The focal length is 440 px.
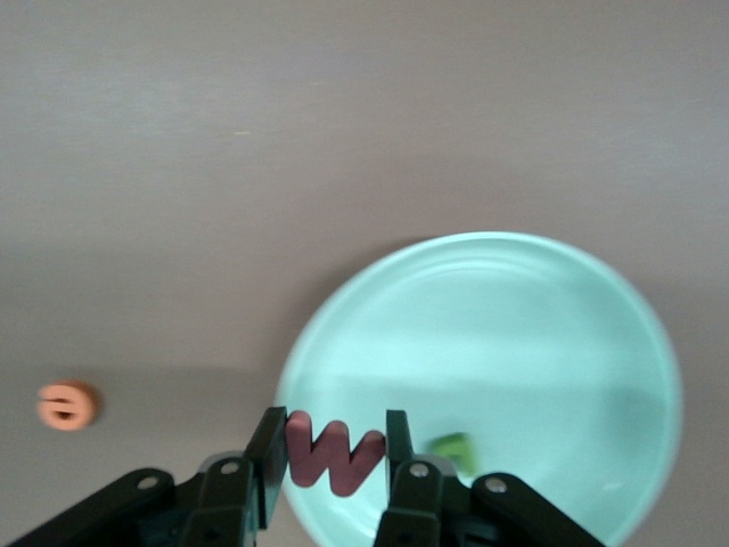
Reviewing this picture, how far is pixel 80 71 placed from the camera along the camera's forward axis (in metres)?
0.209

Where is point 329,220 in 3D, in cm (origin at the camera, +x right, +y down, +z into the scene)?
(-1.9, -2.8, 22.3)

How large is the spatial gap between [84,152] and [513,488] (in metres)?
0.234

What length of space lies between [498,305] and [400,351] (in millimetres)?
56

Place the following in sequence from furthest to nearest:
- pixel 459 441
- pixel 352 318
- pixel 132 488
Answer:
1. pixel 459 441
2. pixel 352 318
3. pixel 132 488

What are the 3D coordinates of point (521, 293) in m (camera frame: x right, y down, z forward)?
(0.078, 0.009, 0.224)

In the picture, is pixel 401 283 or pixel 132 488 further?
pixel 401 283

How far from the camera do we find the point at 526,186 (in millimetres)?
223

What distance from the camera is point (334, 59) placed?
211 mm

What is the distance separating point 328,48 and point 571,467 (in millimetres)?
255

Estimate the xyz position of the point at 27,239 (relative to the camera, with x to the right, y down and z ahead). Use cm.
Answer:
(-17.2, -1.8, 22.1)

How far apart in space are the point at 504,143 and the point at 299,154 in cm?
10.2

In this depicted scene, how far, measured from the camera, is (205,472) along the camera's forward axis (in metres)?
0.117

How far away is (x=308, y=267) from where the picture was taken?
0.227 metres

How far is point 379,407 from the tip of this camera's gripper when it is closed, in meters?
0.073

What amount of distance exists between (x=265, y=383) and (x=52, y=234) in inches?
5.19

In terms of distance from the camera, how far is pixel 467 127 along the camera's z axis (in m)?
0.218

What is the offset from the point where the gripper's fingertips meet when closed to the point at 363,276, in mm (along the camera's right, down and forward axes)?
(9, -59, 40)

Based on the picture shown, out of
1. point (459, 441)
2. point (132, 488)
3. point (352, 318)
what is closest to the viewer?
point (132, 488)

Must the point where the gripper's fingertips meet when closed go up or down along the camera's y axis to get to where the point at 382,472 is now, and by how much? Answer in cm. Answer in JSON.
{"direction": "down", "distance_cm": 4.8}

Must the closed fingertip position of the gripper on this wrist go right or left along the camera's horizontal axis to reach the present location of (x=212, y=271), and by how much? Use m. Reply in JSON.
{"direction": "left", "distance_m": 0.069}

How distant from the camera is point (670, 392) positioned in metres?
0.219

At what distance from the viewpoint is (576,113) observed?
8.60 inches

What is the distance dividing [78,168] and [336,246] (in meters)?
0.134

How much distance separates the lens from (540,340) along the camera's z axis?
0.230 m

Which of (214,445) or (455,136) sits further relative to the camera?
(214,445)
